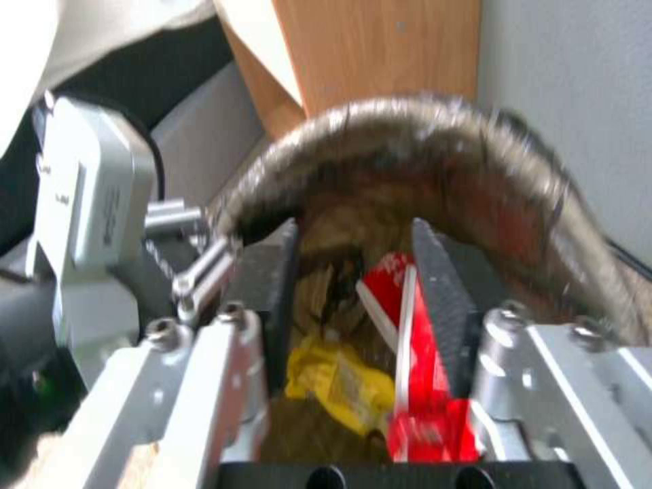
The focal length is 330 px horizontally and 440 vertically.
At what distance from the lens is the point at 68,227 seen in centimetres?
14.0

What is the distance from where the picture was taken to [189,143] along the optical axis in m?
0.688

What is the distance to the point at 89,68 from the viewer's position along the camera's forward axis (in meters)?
0.528

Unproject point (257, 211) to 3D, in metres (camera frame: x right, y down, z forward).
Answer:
(-0.043, -0.014, 0.203)

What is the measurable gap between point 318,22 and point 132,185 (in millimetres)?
316

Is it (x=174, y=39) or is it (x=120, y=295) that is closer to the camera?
(x=120, y=295)

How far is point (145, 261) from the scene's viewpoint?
0.172 m

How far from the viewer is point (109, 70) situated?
0.546m

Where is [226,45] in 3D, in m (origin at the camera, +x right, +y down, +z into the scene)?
(-0.205, -0.301, 0.671)

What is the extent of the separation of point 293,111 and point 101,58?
34.0 cm

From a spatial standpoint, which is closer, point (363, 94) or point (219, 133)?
point (363, 94)

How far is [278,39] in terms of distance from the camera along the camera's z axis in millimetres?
389

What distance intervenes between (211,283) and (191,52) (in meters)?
0.577

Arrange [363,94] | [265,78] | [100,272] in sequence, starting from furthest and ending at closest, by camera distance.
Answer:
[265,78] → [363,94] → [100,272]

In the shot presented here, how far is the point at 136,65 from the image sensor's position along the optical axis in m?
0.571

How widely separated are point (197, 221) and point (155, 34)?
514mm

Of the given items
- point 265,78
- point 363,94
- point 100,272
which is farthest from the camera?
point 265,78

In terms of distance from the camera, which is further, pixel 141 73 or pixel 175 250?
pixel 141 73

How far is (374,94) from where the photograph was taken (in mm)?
501

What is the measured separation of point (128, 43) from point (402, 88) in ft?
1.519

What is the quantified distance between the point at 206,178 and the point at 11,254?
0.350 metres

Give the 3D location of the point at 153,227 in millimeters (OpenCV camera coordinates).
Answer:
(-97, -6, 185)

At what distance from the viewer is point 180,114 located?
2.140 ft
